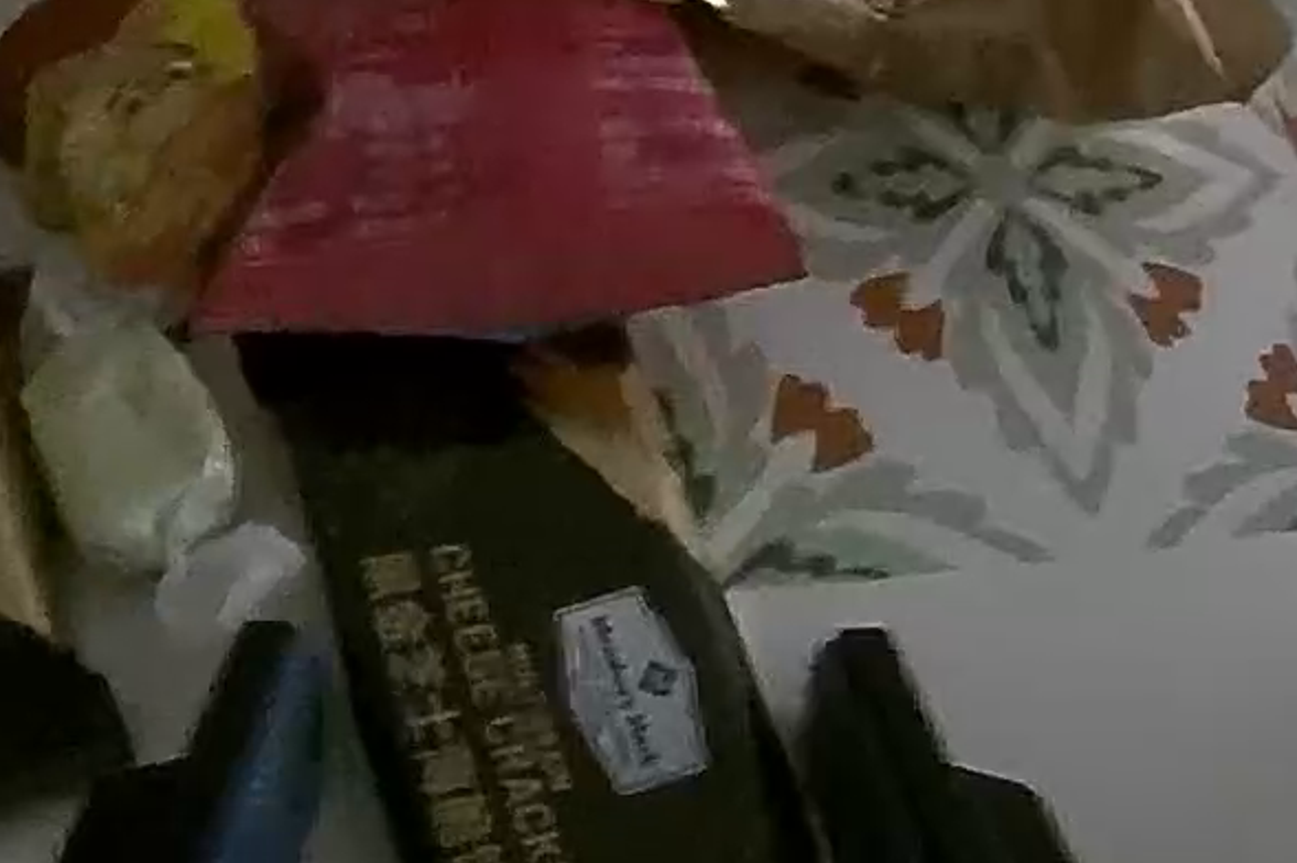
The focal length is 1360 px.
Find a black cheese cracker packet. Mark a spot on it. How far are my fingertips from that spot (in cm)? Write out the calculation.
Where the fingertips would meet: at (561, 673), depth ≈ 13.1 cm
Black cheese cracker packet: at (597, 817), depth ≈ 10.8 cm
Ahead = object depth - fingertip depth = 10.8 - 13.1 = -2.3 cm
Right of the fingertips ≈ 0.3 cm
Down from the fingertips ≈ 0.7 cm
Total distance = sqrt(ahead^2 + right^2 + down^2) = sqrt((-2.3)^2 + 0.3^2 + 0.7^2) = 2.4 cm
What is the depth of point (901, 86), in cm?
15.8
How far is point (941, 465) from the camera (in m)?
0.140
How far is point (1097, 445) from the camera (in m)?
0.141
